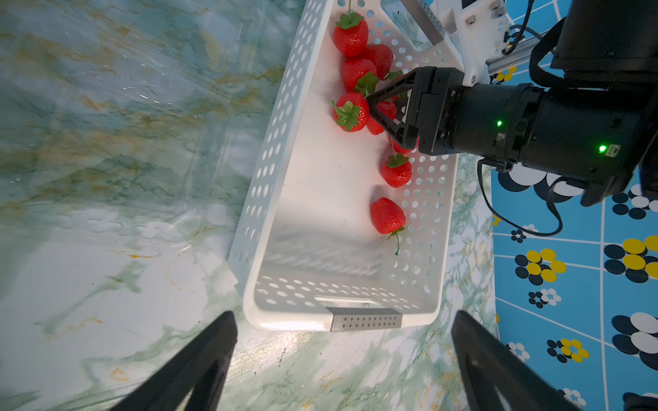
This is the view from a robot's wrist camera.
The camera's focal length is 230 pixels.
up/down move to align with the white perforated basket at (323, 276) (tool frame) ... down 102 millimetres
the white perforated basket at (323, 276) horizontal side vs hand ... left
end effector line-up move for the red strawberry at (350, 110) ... right 11 millimetres / up 52 millimetres
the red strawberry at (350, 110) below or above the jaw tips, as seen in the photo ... above
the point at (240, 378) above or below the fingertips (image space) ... below
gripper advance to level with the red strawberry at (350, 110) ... 188 millimetres
